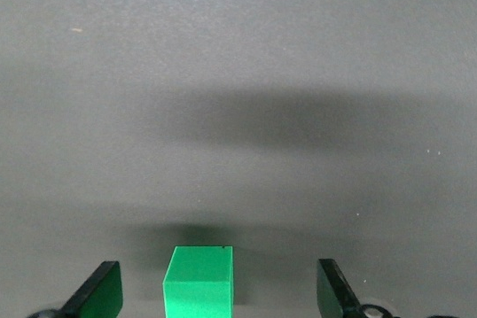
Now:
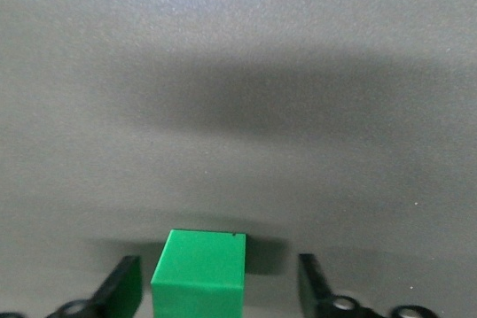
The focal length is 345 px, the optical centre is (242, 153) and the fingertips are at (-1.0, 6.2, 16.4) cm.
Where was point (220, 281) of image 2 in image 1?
[213, 280]
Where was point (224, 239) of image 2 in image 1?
[217, 251]
